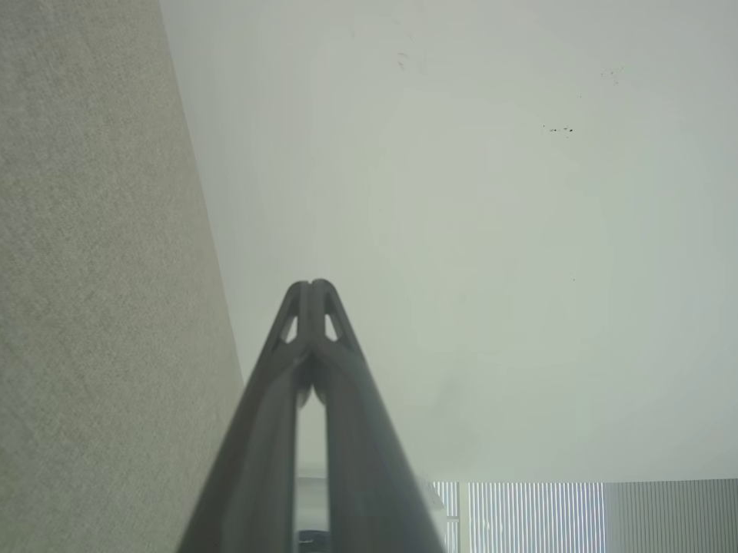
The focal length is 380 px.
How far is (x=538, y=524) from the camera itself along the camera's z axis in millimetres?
1132

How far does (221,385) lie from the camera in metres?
0.393

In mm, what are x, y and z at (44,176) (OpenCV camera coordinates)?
(-147, -46, 151)

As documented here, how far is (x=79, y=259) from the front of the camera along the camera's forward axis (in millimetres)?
176

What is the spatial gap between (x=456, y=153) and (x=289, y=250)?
0.325 m

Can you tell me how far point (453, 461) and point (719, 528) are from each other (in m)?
0.793

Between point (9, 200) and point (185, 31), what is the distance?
0.456 meters

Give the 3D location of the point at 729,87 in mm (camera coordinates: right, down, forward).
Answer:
(527, -276, 562)

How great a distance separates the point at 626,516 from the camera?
112.6 centimetres

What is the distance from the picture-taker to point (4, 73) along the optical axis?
128 mm

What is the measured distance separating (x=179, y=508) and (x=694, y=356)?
101.0cm

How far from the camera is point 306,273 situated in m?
0.702

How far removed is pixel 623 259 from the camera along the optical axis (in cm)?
73.3

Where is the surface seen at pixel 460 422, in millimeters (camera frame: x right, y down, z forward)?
(237, 383, 1017)

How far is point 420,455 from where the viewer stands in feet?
3.588

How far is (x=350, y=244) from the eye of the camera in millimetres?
677

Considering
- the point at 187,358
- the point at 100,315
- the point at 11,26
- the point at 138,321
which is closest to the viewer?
the point at 11,26

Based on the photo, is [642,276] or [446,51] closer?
[446,51]

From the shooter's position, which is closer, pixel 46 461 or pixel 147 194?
pixel 46 461

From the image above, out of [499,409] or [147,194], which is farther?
[499,409]

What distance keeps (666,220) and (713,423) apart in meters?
0.608

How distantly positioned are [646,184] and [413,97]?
1.376 feet

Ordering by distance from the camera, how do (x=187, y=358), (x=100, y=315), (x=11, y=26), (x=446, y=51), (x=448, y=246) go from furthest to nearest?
1. (x=448, y=246)
2. (x=446, y=51)
3. (x=187, y=358)
4. (x=100, y=315)
5. (x=11, y=26)
